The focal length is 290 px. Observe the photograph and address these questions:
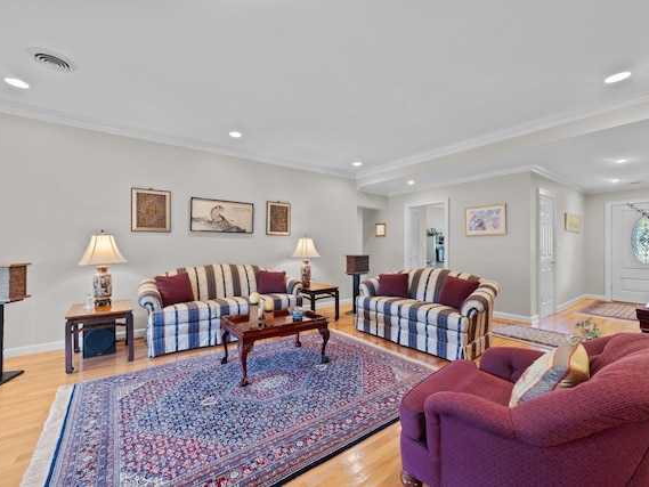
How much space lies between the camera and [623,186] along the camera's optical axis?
6.15m

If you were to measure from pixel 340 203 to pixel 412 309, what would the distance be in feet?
9.45

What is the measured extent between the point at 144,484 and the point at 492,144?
15.2ft

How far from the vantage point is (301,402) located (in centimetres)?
219

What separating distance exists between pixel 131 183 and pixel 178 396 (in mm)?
2712

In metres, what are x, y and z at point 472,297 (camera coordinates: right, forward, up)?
(1.50, 3.07, -0.55)

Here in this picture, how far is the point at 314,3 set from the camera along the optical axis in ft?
5.87

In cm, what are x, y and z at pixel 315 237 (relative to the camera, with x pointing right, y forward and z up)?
(-18, 536, 10)

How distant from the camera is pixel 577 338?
1936mm

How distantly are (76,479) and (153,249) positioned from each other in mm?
2777

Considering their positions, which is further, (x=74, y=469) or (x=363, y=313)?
(x=363, y=313)

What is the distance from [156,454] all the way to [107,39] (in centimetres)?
274

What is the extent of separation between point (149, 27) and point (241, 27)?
2.01 ft

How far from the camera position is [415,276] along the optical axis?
4015mm

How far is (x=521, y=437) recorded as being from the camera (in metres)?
1.01

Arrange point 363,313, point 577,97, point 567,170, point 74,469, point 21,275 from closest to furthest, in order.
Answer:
point 74,469 → point 21,275 → point 577,97 → point 363,313 → point 567,170

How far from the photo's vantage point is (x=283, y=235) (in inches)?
195

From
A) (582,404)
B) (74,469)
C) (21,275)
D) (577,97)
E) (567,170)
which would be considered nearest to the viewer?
(582,404)

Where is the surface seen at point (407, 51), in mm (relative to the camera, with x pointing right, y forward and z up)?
(620, 2249, 1442)

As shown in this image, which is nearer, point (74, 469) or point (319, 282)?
point (74, 469)

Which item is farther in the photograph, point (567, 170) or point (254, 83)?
point (567, 170)

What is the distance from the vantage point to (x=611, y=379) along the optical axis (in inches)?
35.4

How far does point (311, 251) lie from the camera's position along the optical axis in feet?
15.6
